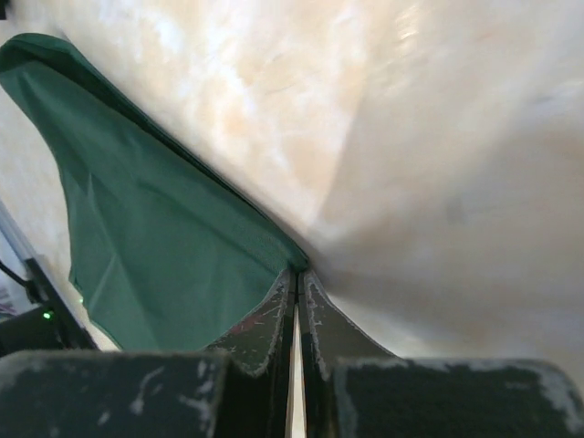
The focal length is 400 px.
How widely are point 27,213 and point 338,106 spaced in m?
0.476

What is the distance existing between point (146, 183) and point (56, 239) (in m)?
0.262

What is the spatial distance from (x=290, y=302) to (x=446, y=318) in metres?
0.046

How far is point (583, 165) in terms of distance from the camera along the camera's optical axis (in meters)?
0.079

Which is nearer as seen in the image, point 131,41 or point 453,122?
point 453,122

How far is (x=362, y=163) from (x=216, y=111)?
7.2cm

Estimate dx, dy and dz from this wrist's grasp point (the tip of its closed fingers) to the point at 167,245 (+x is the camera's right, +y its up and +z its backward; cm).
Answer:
(-7.3, 0.7, -7.7)

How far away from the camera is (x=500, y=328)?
103mm

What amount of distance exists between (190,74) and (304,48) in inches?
2.54

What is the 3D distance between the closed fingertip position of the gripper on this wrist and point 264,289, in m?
0.030

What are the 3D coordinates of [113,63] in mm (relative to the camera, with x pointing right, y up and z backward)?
(-93, 81, -209)

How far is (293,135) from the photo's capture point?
0.442 feet

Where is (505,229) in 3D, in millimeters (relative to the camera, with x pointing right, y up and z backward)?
(52, -3, -94)

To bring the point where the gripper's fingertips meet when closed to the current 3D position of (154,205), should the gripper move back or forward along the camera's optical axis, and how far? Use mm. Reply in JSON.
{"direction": "forward", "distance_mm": 73}

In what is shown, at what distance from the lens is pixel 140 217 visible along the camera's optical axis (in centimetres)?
23.9

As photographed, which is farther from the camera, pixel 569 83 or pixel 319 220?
pixel 319 220

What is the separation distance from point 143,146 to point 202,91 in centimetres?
5.6

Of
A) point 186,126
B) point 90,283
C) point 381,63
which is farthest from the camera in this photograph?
point 90,283

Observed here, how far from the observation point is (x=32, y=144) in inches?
14.31

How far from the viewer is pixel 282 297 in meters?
0.110

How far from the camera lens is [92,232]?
1.001 feet

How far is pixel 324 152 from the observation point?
0.127 metres

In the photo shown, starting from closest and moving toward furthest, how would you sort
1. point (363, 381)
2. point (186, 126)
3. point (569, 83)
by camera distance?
point (363, 381)
point (569, 83)
point (186, 126)

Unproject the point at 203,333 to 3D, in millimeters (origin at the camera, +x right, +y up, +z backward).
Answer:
(-50, -66, -228)

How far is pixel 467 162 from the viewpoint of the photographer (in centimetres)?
9.6

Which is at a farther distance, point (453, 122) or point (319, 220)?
point (319, 220)

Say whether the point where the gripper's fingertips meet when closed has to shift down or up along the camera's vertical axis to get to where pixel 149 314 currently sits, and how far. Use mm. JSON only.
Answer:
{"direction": "down", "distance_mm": 43}
